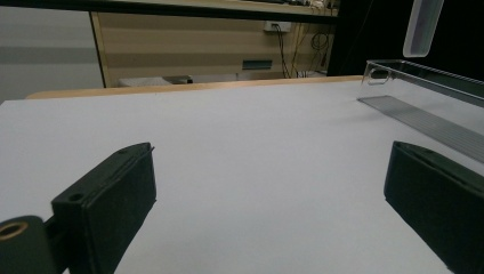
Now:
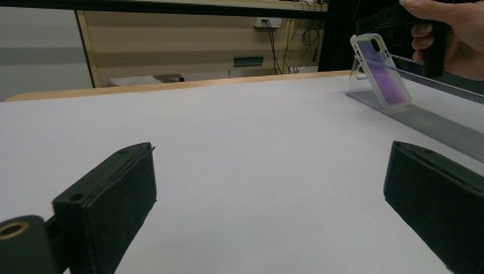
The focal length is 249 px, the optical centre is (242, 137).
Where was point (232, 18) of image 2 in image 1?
[242, 22]
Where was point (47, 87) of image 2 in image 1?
[60, 86]
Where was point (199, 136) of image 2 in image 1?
[212, 137]
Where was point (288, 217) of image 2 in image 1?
[302, 219]
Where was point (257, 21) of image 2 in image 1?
[267, 24]
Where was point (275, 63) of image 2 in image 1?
[284, 67]
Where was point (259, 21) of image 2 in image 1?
[269, 24]
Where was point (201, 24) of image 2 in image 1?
[211, 27]
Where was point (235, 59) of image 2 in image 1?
[244, 62]
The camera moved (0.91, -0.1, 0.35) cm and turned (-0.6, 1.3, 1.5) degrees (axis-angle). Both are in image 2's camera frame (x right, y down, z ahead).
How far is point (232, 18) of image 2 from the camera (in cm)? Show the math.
Match in image 1: (242, 22)
Lens distortion: small
Without the rotation = (242, 22) rotated by (0.6, -1.3, -1.5) degrees = (233, 19)
Parallax in x = 233 - 232 = 1 px, too small to triangulate
Depth ~ 144.1 cm
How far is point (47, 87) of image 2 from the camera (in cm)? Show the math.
Match in image 1: (60, 86)
Lens distortion: small
Without the rotation = (60, 86) rotated by (0.6, -1.3, -1.5) degrees = (49, 87)
Parallax in x = 49 - 47 = 2 px, too small to triangulate
Depth ~ 121.3 cm
